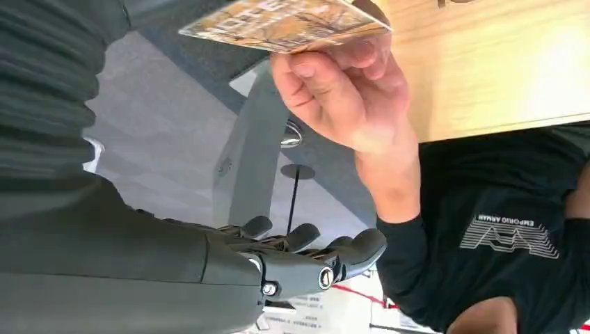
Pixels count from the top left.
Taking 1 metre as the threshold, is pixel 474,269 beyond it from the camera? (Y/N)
N

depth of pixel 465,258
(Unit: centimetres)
66 centimetres

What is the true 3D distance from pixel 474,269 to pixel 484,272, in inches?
1 inch

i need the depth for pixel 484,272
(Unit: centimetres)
65 centimetres

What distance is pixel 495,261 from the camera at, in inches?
26 inches

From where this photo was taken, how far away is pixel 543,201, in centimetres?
67 centimetres

